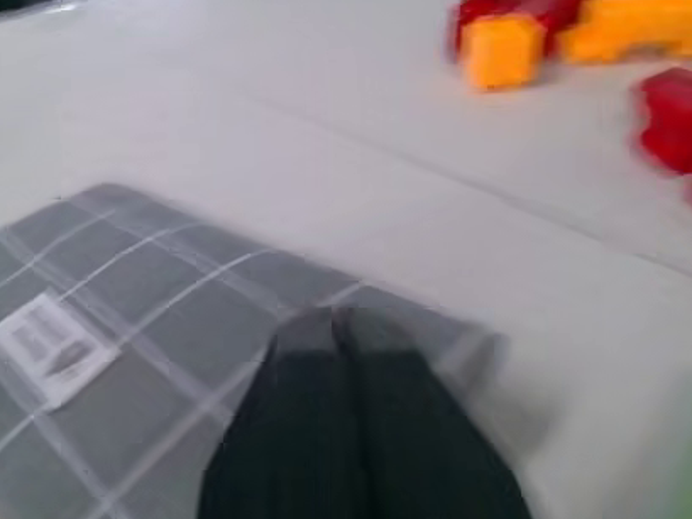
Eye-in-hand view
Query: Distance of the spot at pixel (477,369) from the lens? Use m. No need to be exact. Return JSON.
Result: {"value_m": 0.21}
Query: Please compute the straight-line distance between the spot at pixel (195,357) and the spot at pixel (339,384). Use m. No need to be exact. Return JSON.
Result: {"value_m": 0.14}
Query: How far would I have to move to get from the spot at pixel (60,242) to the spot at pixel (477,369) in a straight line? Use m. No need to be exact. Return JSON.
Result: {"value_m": 0.18}
